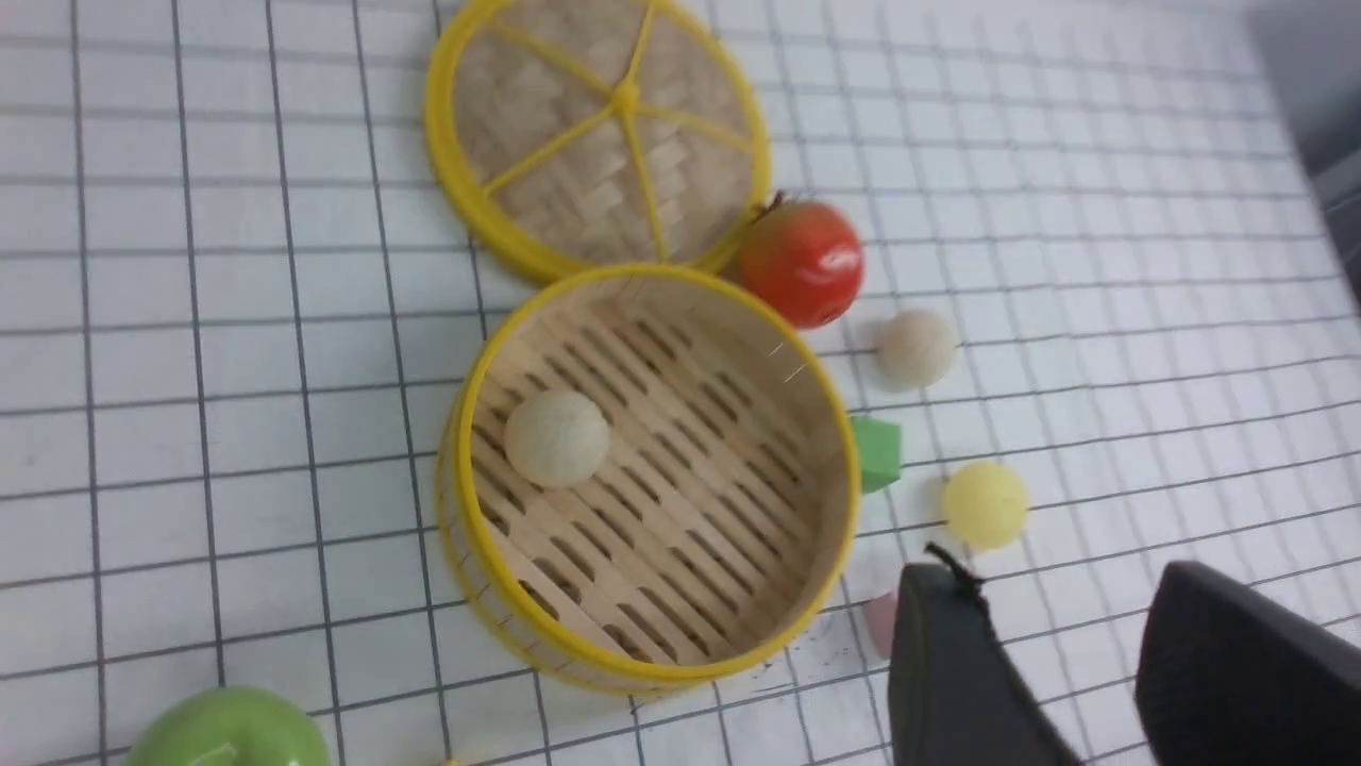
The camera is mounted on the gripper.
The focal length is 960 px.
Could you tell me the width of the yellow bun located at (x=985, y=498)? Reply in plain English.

roughly 2.0 inches

